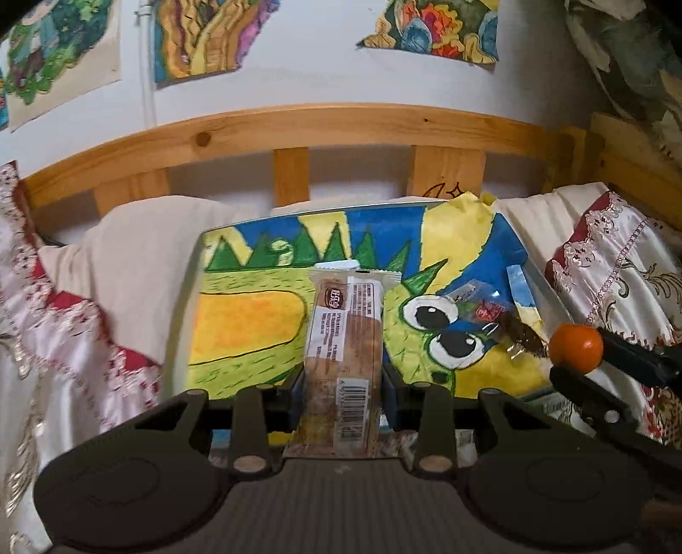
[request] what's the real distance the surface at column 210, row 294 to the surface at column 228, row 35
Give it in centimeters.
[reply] 35.0 centimeters or so.
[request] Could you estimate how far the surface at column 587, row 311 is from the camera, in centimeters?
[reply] The depth is 23.8 centimeters.
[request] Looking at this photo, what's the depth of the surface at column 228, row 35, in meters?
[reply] The surface at column 228, row 35 sits about 0.318 meters away.
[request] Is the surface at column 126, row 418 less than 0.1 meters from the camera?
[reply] no
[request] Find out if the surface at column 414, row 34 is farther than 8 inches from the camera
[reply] yes
